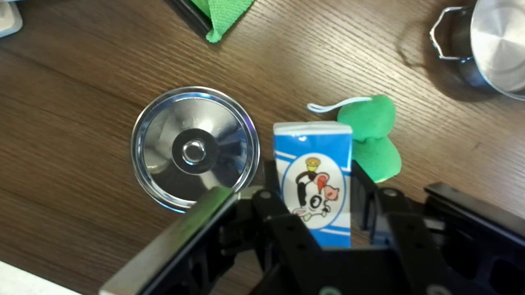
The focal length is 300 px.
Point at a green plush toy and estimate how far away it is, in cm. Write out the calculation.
Position in the image: (369, 116)
Endpoints: (361, 101), (392, 176)
Span in the image = √((392 − 361)² + (176 − 101)²) = 81 px
True span ≈ 6.1 cm
Distance from the camera = focal length × true span / span in the image = 300 × 6.1 / 81 = 22.6 cm
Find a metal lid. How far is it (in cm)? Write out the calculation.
Position in the image: (195, 139)
Endpoints: (134, 168), (251, 120)
Span in the image = √((251 − 134)² + (168 − 120)²) = 126 px
True span ≈ 10.0 cm
Distance from the camera = focal length × true span / span in the image = 300 × 10.0 / 126 = 23.8 cm
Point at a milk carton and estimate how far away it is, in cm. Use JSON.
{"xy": [312, 144], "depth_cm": 14.6}
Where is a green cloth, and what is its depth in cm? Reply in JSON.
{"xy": [223, 21], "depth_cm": 22.0}
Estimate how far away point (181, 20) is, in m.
0.227
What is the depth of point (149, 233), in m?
0.245
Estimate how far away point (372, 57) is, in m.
0.238
